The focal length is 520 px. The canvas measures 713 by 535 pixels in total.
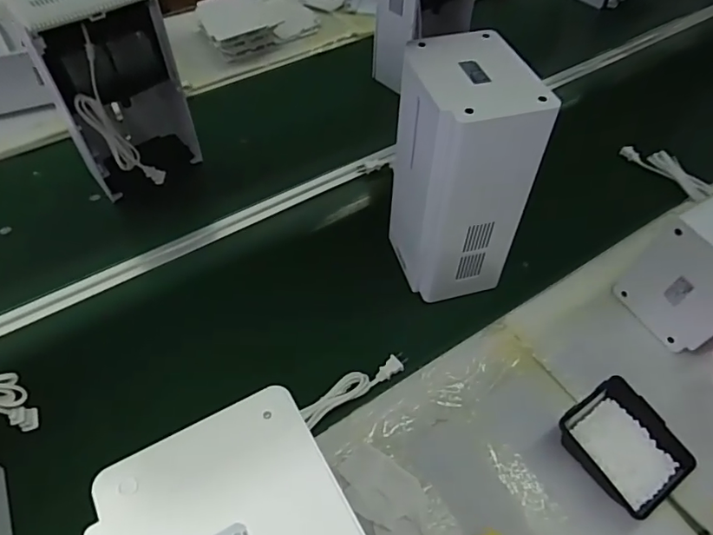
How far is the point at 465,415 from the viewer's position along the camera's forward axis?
0.722 metres

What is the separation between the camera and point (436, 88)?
24.72 inches

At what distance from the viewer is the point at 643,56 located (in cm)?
118.2

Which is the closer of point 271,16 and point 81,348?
point 81,348

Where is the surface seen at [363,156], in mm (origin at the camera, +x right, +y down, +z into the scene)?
(13, -219, 1028)

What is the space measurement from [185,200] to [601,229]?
2.889 feet

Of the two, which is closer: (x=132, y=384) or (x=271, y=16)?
(x=132, y=384)

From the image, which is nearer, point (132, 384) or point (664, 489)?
point (664, 489)

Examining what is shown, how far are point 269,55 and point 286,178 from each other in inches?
17.55

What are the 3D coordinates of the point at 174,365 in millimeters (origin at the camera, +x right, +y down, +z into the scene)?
(-332, 178, 947)

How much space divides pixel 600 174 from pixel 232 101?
31.77 inches

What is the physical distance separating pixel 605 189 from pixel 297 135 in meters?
0.670

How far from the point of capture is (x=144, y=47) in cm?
86.8

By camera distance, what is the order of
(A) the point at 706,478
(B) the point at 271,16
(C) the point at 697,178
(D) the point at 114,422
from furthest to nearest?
1. (B) the point at 271,16
2. (C) the point at 697,178
3. (D) the point at 114,422
4. (A) the point at 706,478

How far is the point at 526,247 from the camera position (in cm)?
128.0

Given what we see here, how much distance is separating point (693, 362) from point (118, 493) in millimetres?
793

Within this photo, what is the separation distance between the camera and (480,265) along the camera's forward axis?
80.5 centimetres

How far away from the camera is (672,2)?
64.89 inches

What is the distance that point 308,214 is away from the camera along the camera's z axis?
983mm

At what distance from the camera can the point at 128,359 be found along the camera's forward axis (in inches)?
36.15

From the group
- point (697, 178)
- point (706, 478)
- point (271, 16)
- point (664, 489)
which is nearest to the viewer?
point (664, 489)

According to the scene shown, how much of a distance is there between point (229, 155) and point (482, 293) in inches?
22.65

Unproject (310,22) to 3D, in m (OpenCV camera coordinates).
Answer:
(-0.119, -0.642, 1.359)
